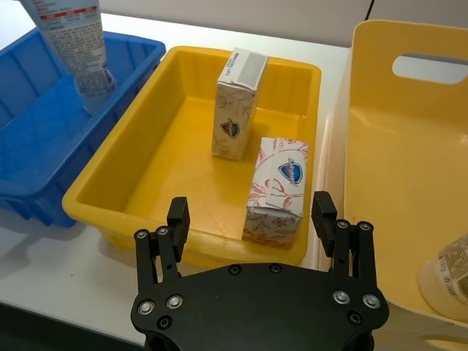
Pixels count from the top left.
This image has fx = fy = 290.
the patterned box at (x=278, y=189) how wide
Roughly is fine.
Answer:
3cm
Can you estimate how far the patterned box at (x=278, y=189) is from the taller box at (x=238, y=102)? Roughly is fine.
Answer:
11cm
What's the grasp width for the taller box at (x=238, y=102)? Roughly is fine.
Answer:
3cm
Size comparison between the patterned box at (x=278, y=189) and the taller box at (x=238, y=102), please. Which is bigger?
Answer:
the taller box
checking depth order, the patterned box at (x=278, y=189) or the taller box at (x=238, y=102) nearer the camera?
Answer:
the patterned box
